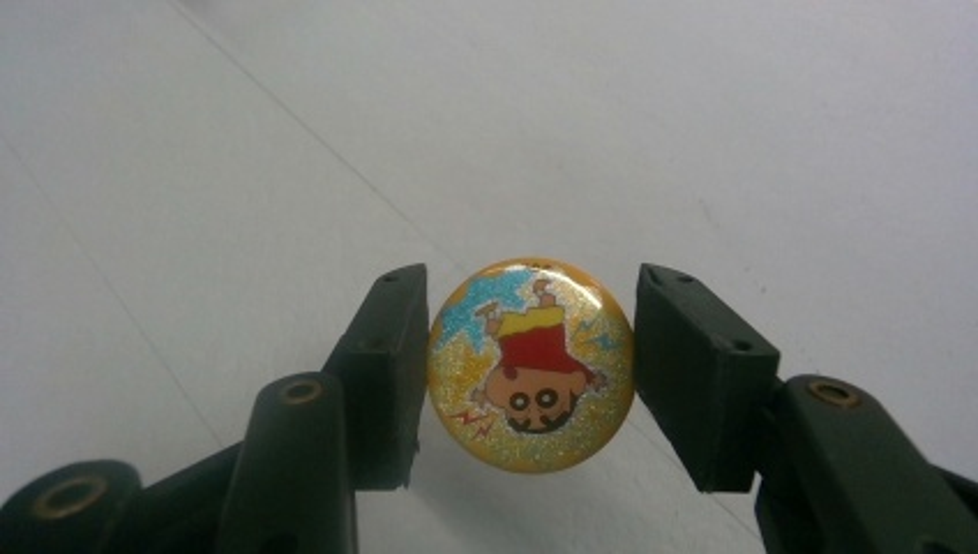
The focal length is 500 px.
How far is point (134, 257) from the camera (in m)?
0.18
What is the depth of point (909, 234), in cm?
18.9
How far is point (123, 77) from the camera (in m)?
0.22
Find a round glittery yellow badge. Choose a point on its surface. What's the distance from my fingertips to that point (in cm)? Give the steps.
Where the fingertips would meet: at (527, 305), depth ≈ 11.2 cm
Round glittery yellow badge: at (531, 388), depth ≈ 8.3 cm
Ahead = object depth - fingertip depth = 8.3 - 11.2 = -2.9 cm
Right of the fingertips ≈ -0.2 cm
Down from the fingertips ≈ 1.2 cm
Total distance = √(ahead² + right² + down²) = √((-2.9)² + (-0.2)² + 1.2²) = 3.1 cm
